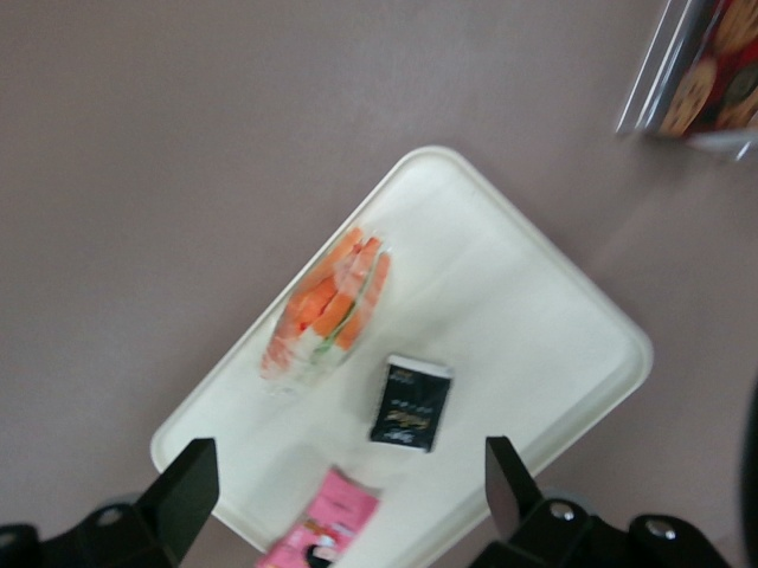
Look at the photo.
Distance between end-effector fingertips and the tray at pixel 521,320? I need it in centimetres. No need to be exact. about 25cm
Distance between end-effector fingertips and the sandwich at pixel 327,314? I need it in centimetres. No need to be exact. about 14cm
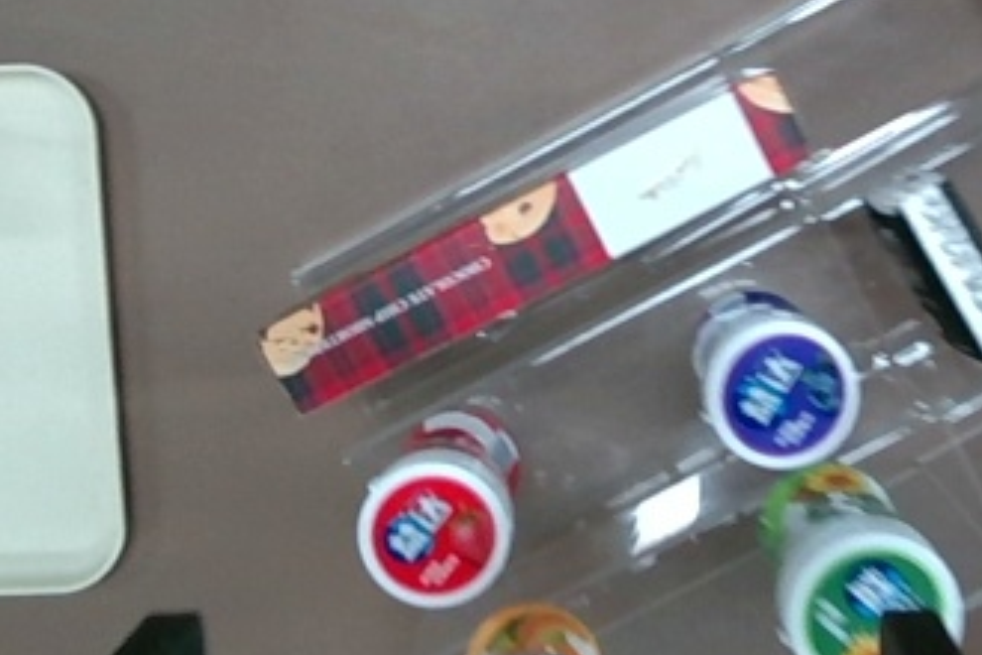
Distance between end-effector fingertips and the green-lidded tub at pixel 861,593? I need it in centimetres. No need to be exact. about 22cm
